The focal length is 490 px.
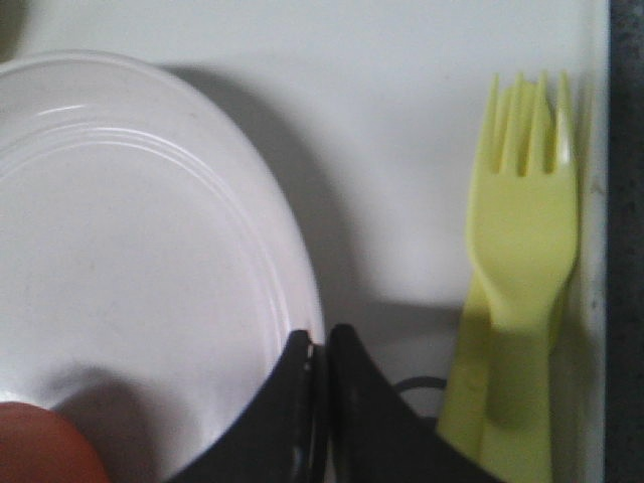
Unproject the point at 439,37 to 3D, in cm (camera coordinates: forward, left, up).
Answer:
(14.5, -3.5, 5.6)

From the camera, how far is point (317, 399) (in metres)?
0.100

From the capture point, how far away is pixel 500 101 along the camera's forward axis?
12.6cm

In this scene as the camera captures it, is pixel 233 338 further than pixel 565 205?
Yes

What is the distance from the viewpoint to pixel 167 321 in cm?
15.0

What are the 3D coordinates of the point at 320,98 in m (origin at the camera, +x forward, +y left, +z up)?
(0.155, -0.001, 0.041)

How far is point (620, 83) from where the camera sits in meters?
0.128

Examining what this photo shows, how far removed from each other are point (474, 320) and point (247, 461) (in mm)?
71

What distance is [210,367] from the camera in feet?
0.468

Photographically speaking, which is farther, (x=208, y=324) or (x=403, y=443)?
(x=208, y=324)

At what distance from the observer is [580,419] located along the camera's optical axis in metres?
0.105

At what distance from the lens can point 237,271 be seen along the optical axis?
0.144 meters

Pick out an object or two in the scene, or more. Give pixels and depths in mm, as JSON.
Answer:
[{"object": "fork", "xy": [519, 262], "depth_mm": 115}, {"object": "plate", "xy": [120, 230], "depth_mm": 161}]

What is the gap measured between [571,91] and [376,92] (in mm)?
52

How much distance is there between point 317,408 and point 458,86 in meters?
0.094

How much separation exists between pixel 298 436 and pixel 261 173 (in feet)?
0.291

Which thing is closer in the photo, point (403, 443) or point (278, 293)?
point (403, 443)

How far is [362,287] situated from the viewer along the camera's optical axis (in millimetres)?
137
